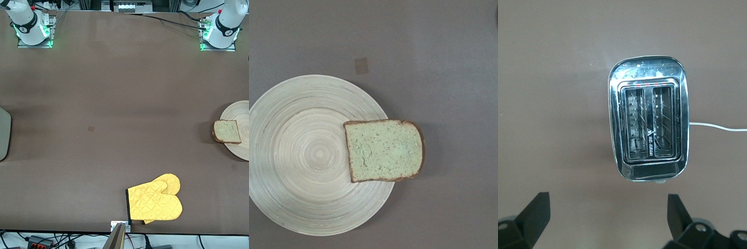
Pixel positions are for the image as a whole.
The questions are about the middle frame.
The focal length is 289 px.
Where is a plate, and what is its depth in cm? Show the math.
Position in the image: (293, 155)
Edge pixels: (306, 75), (321, 236)
Span in the image = √((321 − 306)² + (236 − 75)²) = 162 px
Actual span ≈ 30.7 cm
Depth = focal length × actual span / span in the image = 289 × 30.7 / 162 = 54.8 cm
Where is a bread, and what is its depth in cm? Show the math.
Position in the image: (384, 151)
Edge pixels: (349, 152), (424, 148)
Span in the image = √((424 − 349)² + (152 − 148)²) = 75 px
Actual span ≈ 14.0 cm
Depth = focal length × actual span / span in the image = 289 × 14.0 / 75 = 53.9 cm
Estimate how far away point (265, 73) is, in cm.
56.0
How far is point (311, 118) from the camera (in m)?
0.554
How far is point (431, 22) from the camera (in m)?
0.532
